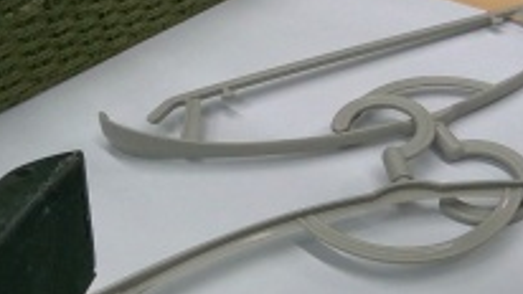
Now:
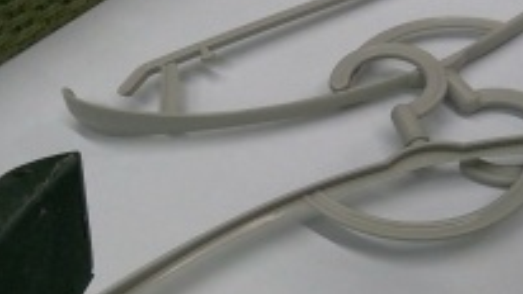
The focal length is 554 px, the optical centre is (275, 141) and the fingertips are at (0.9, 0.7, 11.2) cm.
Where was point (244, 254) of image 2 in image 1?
[242, 264]
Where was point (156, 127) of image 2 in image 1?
[176, 152]
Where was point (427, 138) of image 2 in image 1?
[412, 176]
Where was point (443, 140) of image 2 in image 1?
[426, 180]
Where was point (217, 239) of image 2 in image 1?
[219, 248]
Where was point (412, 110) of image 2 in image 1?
[401, 152]
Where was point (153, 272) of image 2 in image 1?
[162, 270]
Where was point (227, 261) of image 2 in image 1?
[226, 268]
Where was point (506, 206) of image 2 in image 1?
[474, 239]
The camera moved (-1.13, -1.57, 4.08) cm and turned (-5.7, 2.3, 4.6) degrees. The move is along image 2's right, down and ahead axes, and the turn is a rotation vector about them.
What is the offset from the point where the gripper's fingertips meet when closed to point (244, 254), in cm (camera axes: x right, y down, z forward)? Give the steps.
In image 1: (242, 264)
Lens distortion: small
With the camera's turn undone = (242, 264) rotated by (5.7, -2.3, -4.6) degrees = (228, 211)
Disparity in y = 211 − 254 = -43 px
Pixels from centre = 211 − 141 = 70 px
Depth = (focal length × move down − pixels from centre × move ahead) / disparity = (554 × (-1.57) − 70 × 4.08) / (-43) = (-869.78 − 285.6) / (-43) = -1155.38 / (-43) = 26.9 cm
Right of the camera = (x − centre x) × depth / focal length = (244 − 275) × 26.9 / 554 = -1.5 cm
Down from the camera = (y − centre y) × depth / focal length = (254 − 141) × 26.9 / 554 = 5.5 cm
From the fingertips = (right, down, depth) − fingertips = (-1.5, 5.5, 26.9) − (0.9, 0.7, 11.2) = (-2.4, 4.8, 15.7) cm
Between the fingers? no
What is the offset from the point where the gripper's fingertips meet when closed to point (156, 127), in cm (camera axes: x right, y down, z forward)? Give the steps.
In image 1: (176, 152)
Lens distortion: small, but the shift is too small to rely on once the turn is undone
Depth by eye ≈ 32.0 cm
Right of the camera = (x − centre x) × depth / focal length = (156 − 275) × 32.0 / 554 = -6.9 cm
Down from the camera = (y − centre y) × depth / focal length = (127 − 141) × 32.0 / 554 = -0.8 cm
From the fingertips = (right, down, depth) − fingertips = (-6.9, -0.8, 32.0) − (0.9, 0.7, 11.2) = (-7.8, -1.5, 20.8) cm
Between the fingers? no
